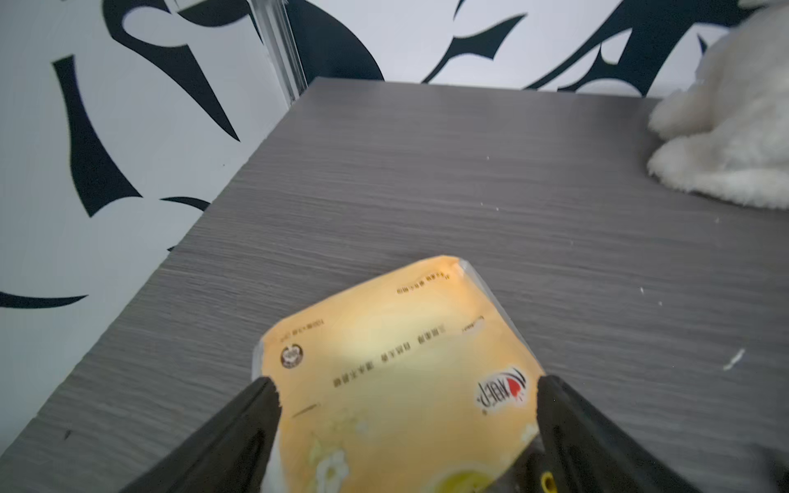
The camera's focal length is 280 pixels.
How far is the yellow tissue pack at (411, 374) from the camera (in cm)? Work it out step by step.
Actual span ≈ 13.9 cm
Opposite edges: (253, 374), (541, 374)
Span in pixels = 541 - 253 = 288 px
Depth = focal length * actual span / span in pixels = 280 * 13.9 / 288 = 13.5 cm
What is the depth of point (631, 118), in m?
0.345
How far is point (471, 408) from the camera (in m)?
0.124
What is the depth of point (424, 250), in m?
0.229
